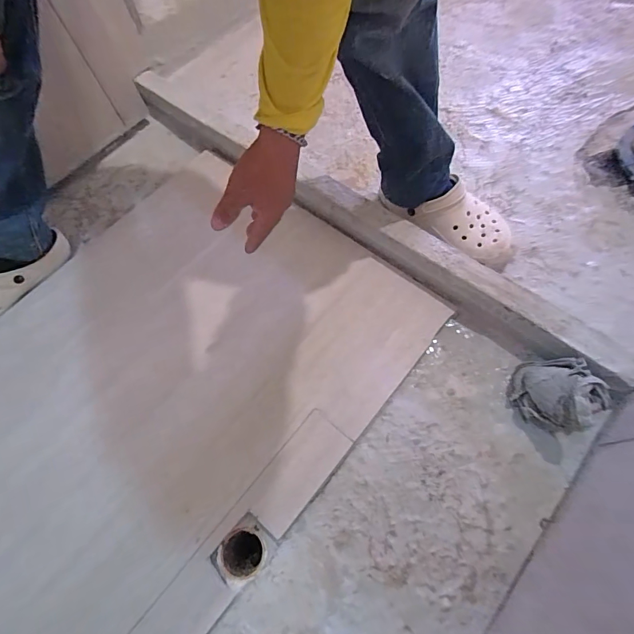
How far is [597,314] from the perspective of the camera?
1.920ft

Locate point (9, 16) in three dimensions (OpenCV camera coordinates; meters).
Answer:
(-0.356, -0.348, 0.455)

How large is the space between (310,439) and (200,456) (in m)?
0.159

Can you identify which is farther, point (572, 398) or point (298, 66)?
point (572, 398)

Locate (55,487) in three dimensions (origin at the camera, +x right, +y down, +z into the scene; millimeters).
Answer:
(-364, 237, 547)

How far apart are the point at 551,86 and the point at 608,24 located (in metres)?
0.265

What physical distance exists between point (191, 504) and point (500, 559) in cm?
40.3

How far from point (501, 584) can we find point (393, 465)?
180 mm

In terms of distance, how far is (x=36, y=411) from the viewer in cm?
59.0

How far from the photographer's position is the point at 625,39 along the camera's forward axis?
870 mm

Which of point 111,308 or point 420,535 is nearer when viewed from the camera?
point 420,535

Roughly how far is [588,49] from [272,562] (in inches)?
47.01

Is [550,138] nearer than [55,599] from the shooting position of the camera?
No

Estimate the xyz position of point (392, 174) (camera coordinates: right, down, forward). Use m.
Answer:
(0.112, -0.210, 0.579)

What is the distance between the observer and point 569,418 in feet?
1.576

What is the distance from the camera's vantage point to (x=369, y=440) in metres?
0.558

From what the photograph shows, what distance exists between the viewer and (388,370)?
58.6 cm

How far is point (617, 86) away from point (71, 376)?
1.159 metres

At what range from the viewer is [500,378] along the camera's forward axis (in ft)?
1.926

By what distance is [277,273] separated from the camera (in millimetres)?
671

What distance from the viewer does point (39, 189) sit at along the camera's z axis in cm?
61.1

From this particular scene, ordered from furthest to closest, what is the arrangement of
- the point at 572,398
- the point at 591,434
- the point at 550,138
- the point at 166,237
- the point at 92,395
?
1. the point at 550,138
2. the point at 166,237
3. the point at 92,395
4. the point at 591,434
5. the point at 572,398

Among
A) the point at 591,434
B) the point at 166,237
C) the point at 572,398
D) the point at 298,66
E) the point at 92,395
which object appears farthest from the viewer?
the point at 166,237
